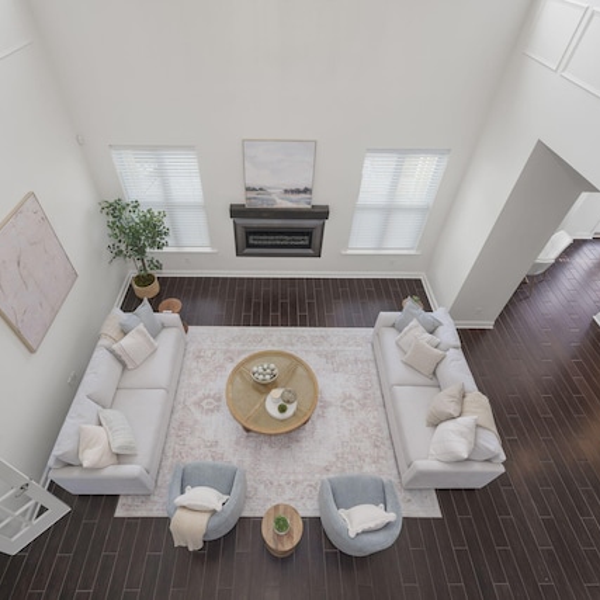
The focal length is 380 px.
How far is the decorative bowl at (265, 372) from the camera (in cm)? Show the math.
Endpoints: (250, 373), (278, 373)
Physical span ~ 33.6 cm
Span in the image = 278 - 250 = 28 px
Distance from the camera = focal length * physical span / span in the image = 380 * 33.6 / 28 = 456.0 cm
